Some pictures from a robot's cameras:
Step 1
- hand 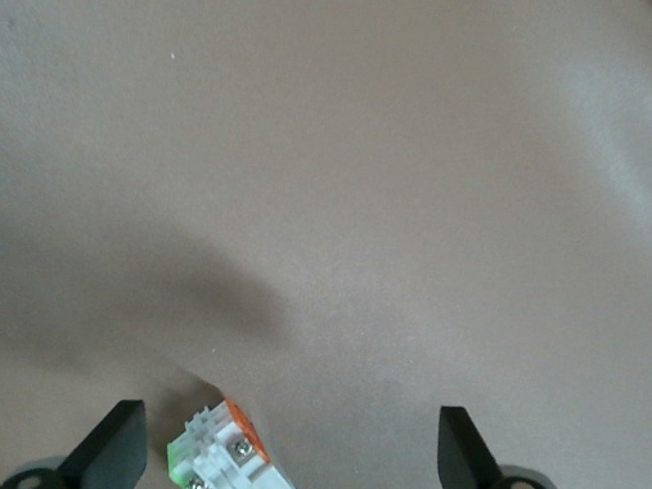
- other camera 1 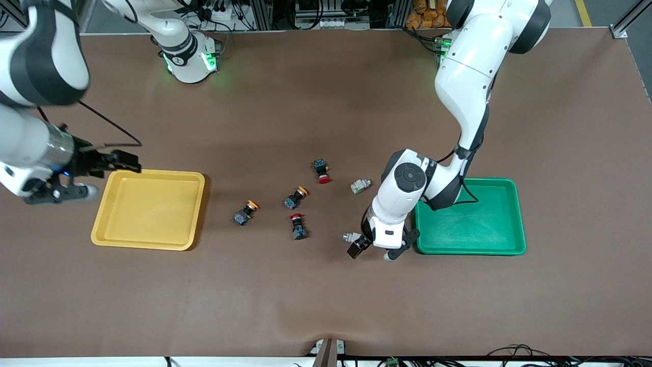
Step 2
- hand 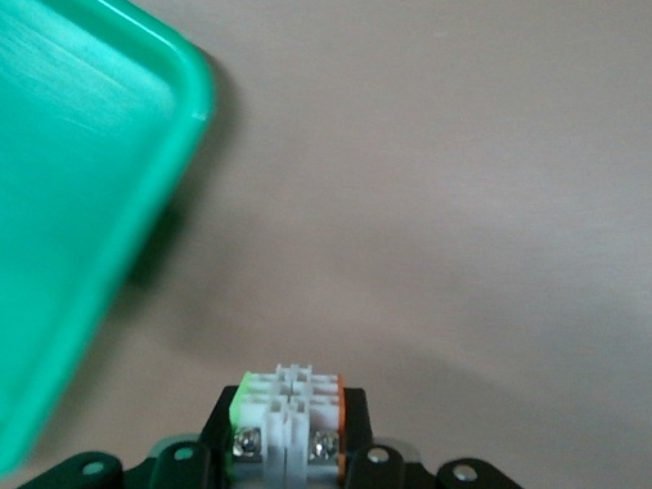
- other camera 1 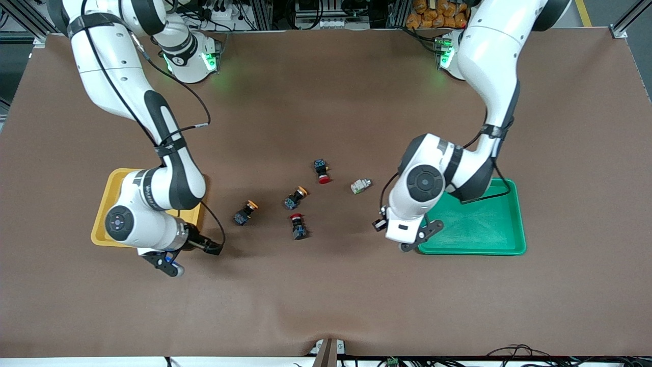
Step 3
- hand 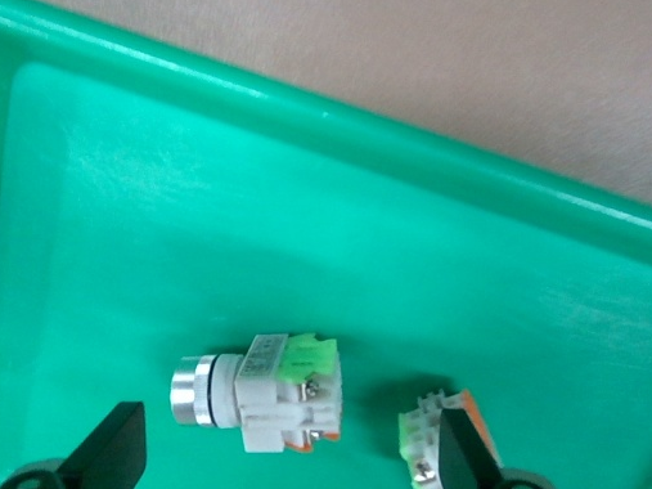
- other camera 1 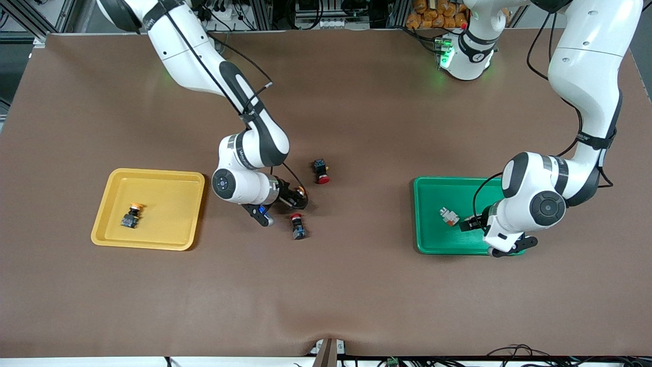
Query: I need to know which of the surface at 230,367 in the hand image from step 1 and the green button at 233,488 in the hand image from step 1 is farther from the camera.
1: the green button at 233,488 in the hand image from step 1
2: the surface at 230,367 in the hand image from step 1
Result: 2
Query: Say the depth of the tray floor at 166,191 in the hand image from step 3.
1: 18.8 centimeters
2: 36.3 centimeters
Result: 1
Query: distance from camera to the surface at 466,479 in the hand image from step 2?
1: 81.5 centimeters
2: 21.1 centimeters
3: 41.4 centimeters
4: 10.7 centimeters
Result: 4
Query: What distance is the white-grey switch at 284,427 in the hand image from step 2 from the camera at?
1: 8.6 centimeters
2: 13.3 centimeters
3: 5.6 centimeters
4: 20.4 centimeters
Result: 2
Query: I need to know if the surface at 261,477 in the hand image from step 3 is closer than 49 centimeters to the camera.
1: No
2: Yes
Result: 2
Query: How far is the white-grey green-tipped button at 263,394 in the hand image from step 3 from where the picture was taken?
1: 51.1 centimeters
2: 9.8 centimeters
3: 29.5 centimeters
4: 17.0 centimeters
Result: 4
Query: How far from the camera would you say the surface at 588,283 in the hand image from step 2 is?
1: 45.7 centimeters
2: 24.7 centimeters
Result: 2
